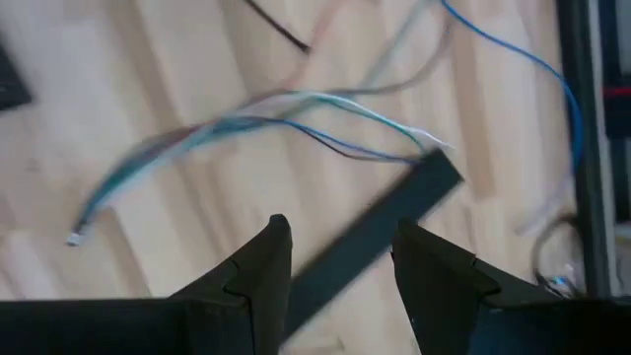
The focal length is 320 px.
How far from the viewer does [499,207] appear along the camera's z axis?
37.1cm

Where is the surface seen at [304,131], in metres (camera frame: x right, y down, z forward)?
(-0.009, -0.047, 0.324)

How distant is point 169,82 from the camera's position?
298mm

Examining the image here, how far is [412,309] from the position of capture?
0.087 m

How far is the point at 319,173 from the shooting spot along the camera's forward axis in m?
0.334

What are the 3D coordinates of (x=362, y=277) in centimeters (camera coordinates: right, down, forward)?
(5.7, 11.4, 36.5)

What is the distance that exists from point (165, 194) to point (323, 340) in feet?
0.805

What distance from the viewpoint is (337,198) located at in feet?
1.123

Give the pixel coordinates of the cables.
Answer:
(247, 122)

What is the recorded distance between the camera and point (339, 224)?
1.143 ft

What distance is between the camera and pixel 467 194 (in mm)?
362

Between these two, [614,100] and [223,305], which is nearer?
[223,305]

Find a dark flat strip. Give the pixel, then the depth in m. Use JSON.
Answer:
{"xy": [370, 237], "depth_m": 0.349}

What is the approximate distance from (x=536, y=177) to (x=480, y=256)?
114mm

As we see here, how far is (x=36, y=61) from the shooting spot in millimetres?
280

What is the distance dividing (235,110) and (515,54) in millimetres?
301

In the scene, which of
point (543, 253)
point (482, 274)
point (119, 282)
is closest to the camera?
point (482, 274)

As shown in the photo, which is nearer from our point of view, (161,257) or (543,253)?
(161,257)

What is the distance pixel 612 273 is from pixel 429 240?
1.536ft
